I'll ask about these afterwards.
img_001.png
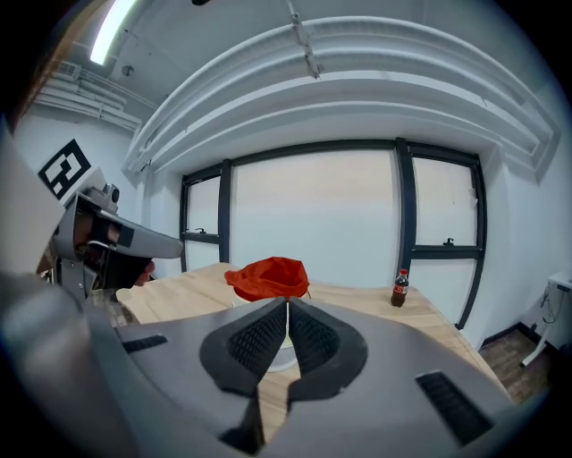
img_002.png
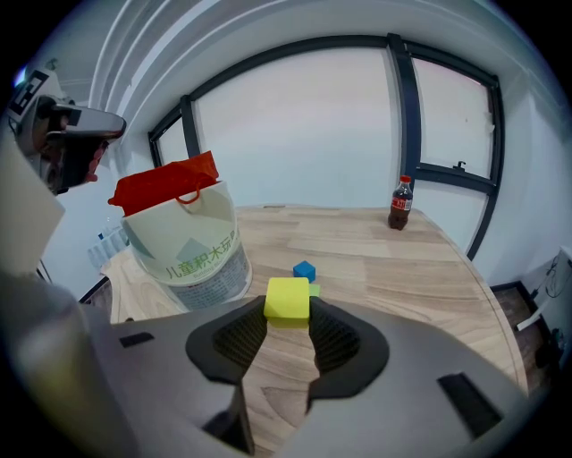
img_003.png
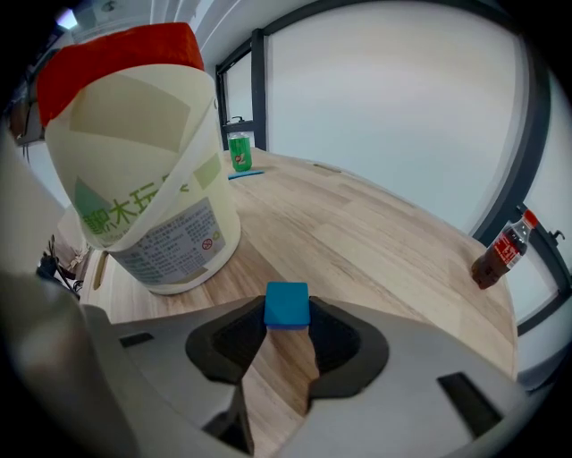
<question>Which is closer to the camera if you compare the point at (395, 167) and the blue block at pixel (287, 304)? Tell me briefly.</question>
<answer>Going with the blue block at pixel (287, 304).</answer>
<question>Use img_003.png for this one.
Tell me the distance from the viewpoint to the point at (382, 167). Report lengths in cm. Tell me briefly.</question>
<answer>Close to 58.5 centimeters.</answer>
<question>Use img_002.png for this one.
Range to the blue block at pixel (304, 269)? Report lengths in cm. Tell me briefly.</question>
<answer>Estimated at 23.3 centimeters.</answer>
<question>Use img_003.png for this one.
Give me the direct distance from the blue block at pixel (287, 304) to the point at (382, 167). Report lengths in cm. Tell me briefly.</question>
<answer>Roughly 80.0 centimeters.</answer>
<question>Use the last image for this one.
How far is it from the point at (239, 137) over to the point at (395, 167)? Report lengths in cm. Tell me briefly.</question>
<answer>Close to 71.7 centimeters.</answer>
